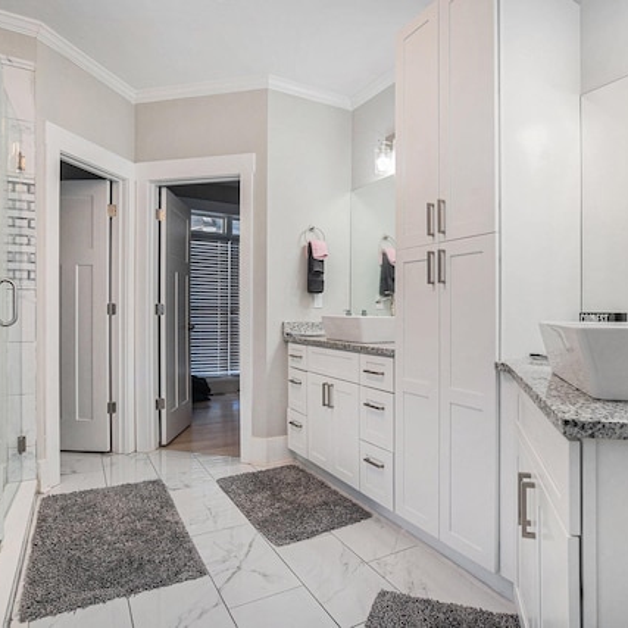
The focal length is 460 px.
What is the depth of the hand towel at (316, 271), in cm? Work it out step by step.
Edge pixels: (316, 241), (316, 294)
True span ≈ 37.8 cm
Apparent span = 294 - 241 = 53 px
Distance = focal length · true span / apparent span = 460 · 37.8 / 53 = 328.1 cm
